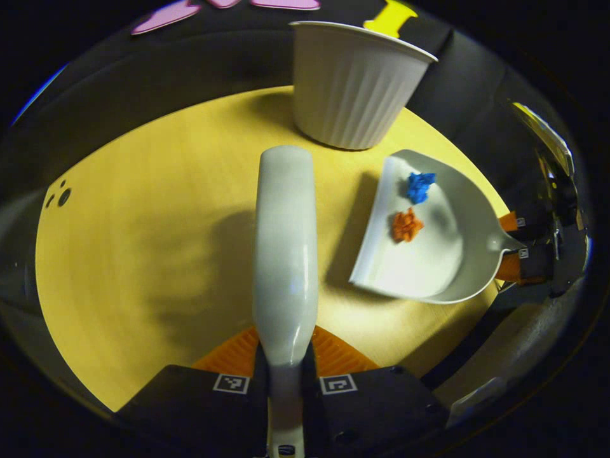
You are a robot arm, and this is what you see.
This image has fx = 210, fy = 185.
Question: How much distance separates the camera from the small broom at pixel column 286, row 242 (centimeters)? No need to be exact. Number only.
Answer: 10

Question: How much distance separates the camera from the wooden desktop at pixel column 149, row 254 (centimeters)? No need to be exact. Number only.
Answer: 19

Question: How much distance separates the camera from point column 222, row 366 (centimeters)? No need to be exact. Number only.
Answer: 7

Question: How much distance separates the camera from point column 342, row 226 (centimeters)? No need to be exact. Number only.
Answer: 24

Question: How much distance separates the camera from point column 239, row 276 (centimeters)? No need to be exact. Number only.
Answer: 20

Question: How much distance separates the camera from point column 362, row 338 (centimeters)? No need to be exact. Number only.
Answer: 19

